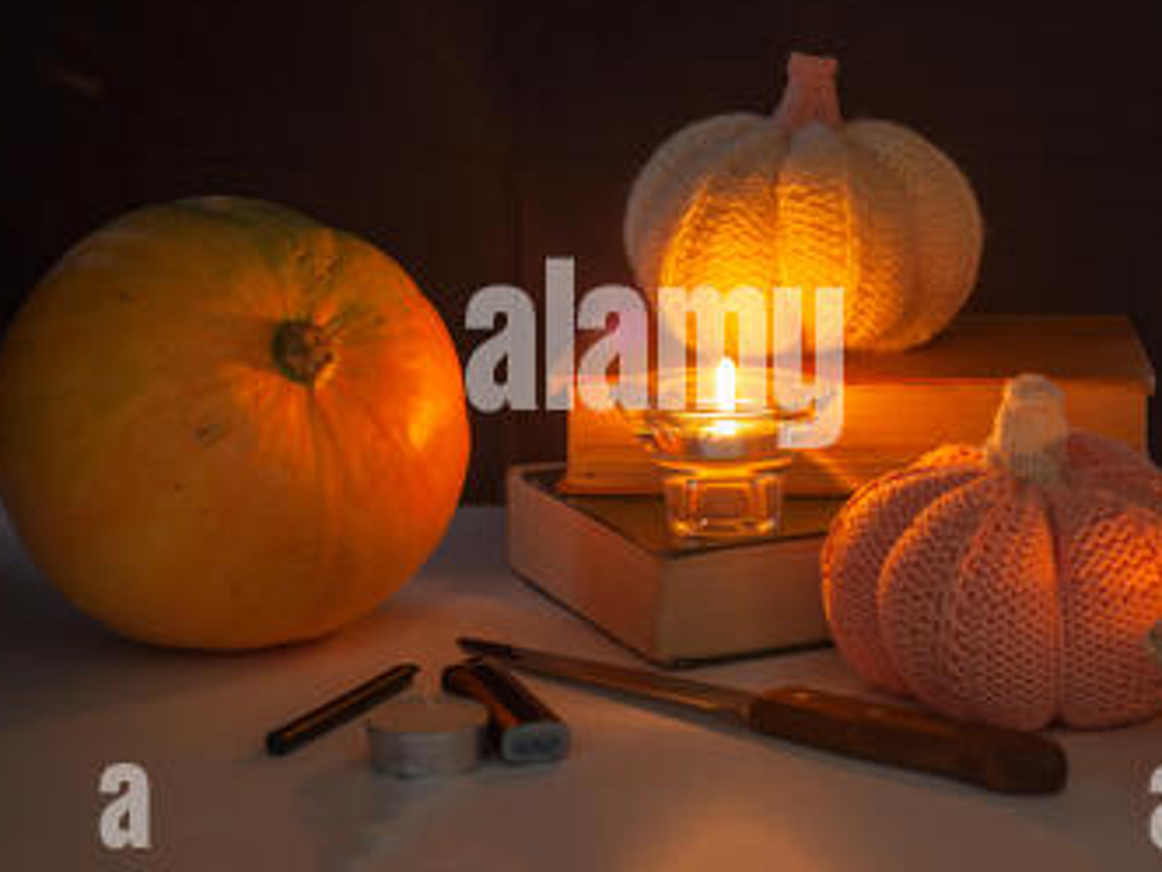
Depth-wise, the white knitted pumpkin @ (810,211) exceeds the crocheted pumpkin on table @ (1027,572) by 0.176 m.
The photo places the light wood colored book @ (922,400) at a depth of 1.120 m.
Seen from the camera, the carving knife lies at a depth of 0.964 m.
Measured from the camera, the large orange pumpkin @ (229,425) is 1.025 m away.
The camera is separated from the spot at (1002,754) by 0.930 m.
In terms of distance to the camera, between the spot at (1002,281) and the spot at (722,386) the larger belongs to the spot at (1002,281).
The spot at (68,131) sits 1.314 m from the camera.
